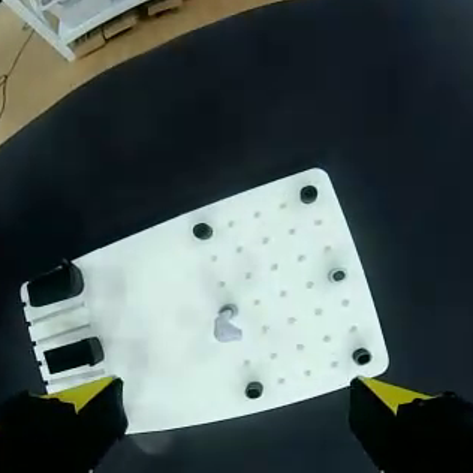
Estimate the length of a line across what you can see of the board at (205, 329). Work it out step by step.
Actual size ~ 15.7 cm
Edge pixels: (168, 220), (234, 416)
Size in the image = sqrt((234 - 168)**2 + (416 - 220)**2) = 207 px
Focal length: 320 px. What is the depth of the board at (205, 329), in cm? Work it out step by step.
Depth = focal length * actual size / size in the image = 320 * 15.7 / 207 = 24.3 cm
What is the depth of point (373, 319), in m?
0.212
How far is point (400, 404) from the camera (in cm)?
7.4
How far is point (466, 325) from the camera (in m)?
0.204
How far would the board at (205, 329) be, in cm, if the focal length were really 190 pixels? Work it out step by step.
Depth = focal length * actual size / size in the image = 190 * 15.7 / 207 = 14.4 cm
